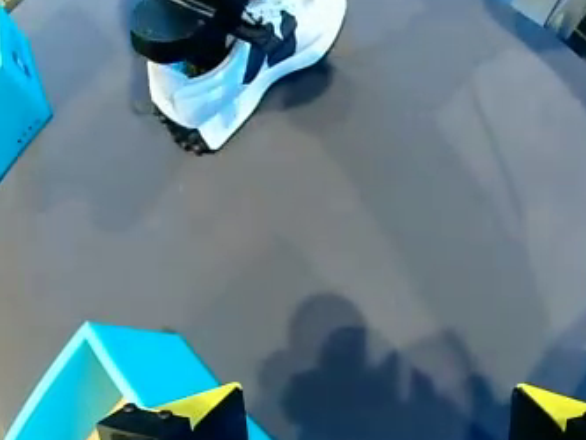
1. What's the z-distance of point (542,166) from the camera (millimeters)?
349 mm.
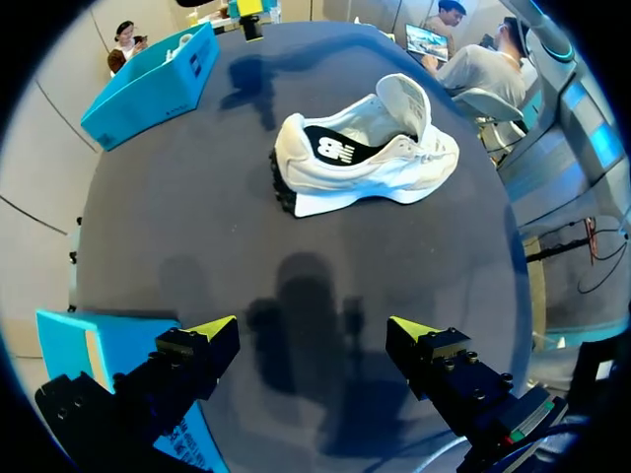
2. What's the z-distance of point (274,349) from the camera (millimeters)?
223 mm.
